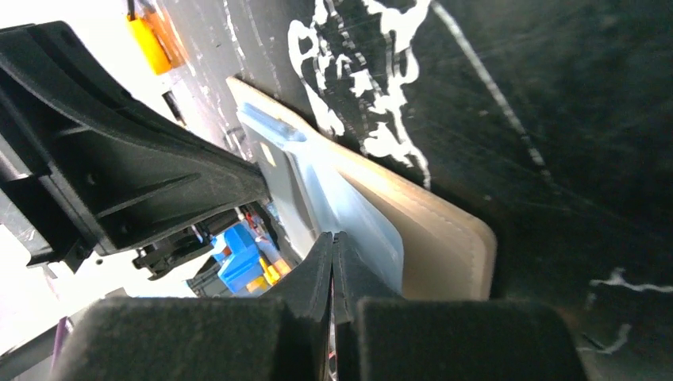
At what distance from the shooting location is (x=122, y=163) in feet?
0.530

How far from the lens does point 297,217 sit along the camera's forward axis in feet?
0.577

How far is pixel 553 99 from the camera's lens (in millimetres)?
47

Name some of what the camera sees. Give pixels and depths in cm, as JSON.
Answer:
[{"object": "card holder", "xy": [445, 238], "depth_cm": 8.3}]

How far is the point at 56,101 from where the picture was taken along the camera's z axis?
0.429 feet

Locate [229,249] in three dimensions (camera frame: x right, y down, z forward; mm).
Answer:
(-274, 142, 878)

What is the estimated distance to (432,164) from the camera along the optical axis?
78 millimetres

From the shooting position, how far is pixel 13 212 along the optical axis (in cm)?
13.9

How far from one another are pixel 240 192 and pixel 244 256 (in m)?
0.718

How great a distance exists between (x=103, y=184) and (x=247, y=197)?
6.8 cm

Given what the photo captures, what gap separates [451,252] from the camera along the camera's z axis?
84 mm

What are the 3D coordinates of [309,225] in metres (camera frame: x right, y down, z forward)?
(-0.013, 0.015, 0.166)

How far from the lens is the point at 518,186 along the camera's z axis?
61 millimetres

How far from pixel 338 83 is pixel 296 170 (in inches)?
2.08

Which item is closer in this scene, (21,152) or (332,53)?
(332,53)

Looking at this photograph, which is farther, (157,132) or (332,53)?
(157,132)

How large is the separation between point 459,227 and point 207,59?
19.2 cm
